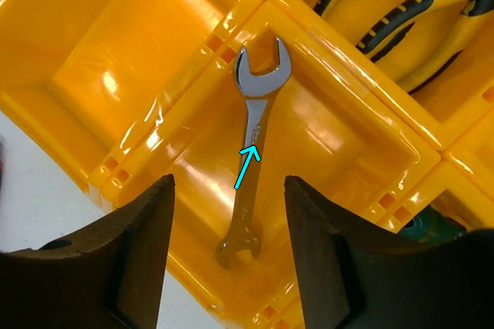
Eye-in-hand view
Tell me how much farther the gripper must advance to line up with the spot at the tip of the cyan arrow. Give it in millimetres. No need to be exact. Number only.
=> 40
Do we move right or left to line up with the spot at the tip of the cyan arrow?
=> right
